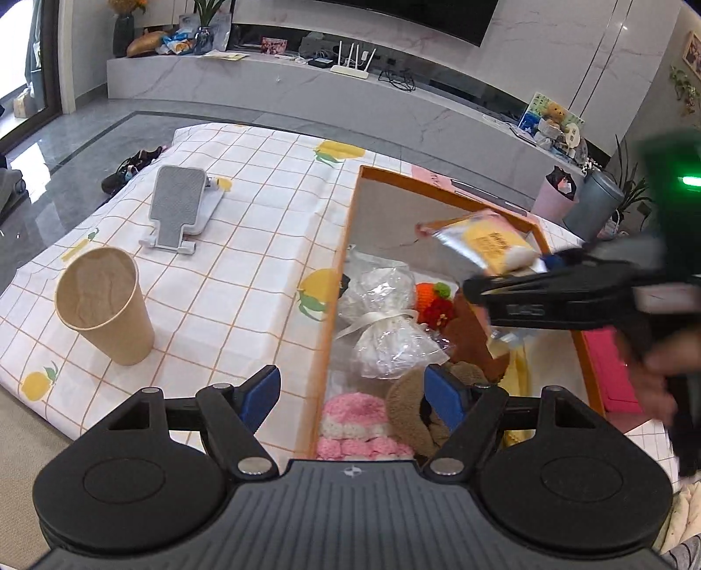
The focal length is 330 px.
depth of the brown plush at pixel <408, 404> - 0.215 m
camera range gap pixel <383, 116> over the orange knitted toy at pixel <432, 296> - 1.188 m
depth of the yellow cloth at pixel <519, 373> - 0.279 m
pixel <364, 256> behind the paper cup at pixel <105, 305> (depth) - 0.158 m
the packet at pixel <484, 244> distance from viewpoint - 0.220 m
est. distance pixel <364, 256> to pixel <434, 115> - 1.431 m
camera depth of the grey phone stand at pixel <180, 206> - 0.314 m
